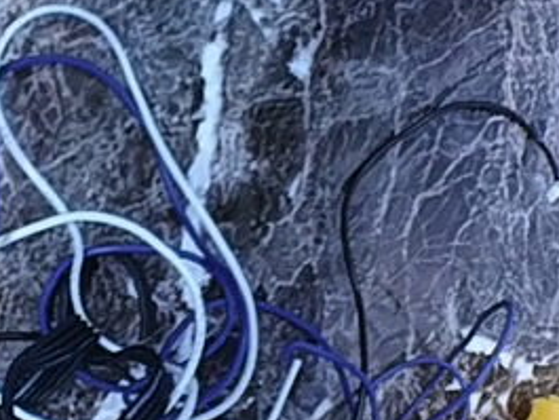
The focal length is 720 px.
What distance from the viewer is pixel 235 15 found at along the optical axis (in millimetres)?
177

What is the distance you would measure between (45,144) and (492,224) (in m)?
0.136

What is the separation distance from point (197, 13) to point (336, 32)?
0.040 metres

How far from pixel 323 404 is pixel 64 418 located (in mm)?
71

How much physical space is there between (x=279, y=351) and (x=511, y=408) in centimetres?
9.3

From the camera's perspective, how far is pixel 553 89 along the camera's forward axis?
0.755 feet

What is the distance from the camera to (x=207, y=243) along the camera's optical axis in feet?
0.578

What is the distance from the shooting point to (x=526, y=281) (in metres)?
0.228

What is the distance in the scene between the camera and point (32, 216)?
15.8cm

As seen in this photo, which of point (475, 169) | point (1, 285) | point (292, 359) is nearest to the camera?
point (1, 285)

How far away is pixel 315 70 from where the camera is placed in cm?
18.8

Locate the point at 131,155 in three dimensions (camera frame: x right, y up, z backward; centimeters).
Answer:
(-3.5, 1.3, -16.7)

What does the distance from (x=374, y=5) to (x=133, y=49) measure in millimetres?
71

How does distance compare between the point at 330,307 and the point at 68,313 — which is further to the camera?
the point at 330,307

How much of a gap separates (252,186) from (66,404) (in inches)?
2.77

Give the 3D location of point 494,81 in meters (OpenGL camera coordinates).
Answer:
(0.068, 0.039, -0.218)

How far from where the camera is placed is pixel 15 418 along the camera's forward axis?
0.488 ft

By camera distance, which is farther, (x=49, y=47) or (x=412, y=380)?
(x=412, y=380)

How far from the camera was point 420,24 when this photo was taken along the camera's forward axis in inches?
8.01

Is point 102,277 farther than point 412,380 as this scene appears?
No

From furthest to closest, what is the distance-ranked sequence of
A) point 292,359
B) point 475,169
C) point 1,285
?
point 475,169 > point 292,359 > point 1,285

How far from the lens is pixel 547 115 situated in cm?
22.9

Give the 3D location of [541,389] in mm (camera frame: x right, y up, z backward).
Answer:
(90, -64, -236)
